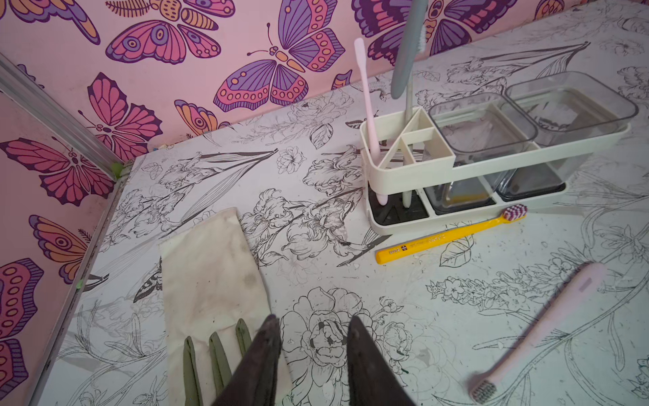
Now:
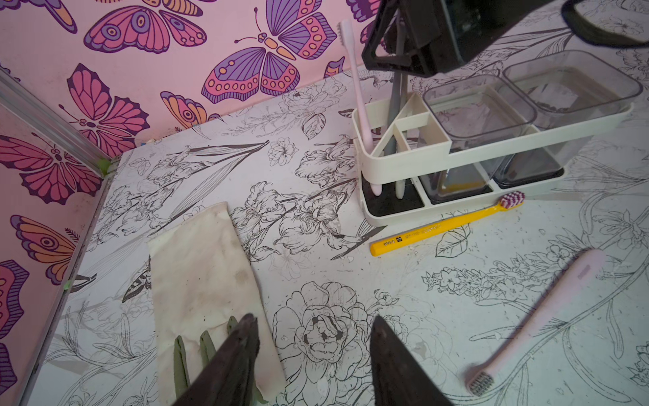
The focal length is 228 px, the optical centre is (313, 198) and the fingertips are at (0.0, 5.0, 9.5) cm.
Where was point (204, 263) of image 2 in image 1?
[213, 266]
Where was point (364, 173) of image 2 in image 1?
[371, 183]
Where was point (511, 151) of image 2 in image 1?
[513, 165]
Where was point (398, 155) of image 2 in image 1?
[404, 167]
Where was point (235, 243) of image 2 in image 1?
[244, 247]
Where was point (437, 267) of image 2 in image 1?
[441, 276]
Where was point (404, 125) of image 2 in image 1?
[410, 138]
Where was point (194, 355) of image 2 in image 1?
[203, 356]
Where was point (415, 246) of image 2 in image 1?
[420, 255]
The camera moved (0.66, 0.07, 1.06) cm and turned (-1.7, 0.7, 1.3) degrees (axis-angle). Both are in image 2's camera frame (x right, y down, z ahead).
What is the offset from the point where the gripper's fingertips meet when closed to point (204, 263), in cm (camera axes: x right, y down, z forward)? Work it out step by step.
In image 1: (213, 266)
Lens distortion: small
With the camera's turn undone = (213, 266) rotated by (1.7, -0.7, -1.3) degrees = (212, 261)
Shift in x = 212 − 204 = 8 px, too small to triangulate
Estimated depth ≈ 29.9 cm
Right of the camera ≈ -14.3 cm
Down from the camera ≈ 7.9 cm
Offset = (right, down, depth) − fingertips = (-14.3, 7.9, 29.9) − (0.0, 5.0, 9.5) = (-14.3, 2.9, 20.4) cm
Between the fingers? no
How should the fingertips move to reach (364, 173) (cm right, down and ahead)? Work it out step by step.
In image 1: (371, 183)
Lens distortion: small
With the camera's turn undone = (371, 183) rotated by (1.7, -0.7, -1.3) degrees = (368, 175)
Shift in x = 368 − 364 = 4 px, too small to triangulate
Estimated depth ≈ 22.3 cm
Right of the camera = (x − centre x) × depth ÷ focal length = (364 − 313) × 22.3 ÷ 228 = 5.0 cm
Down from the camera = (y − centre y) × depth ÷ focal length = (173 − 198) × 22.3 ÷ 228 = -2.4 cm
Offset = (right, down, depth) − fingertips = (5.0, -2.4, 22.3) − (0.0, 5.0, 9.5) = (5.0, -7.4, 12.8) cm
Between the fingers? no
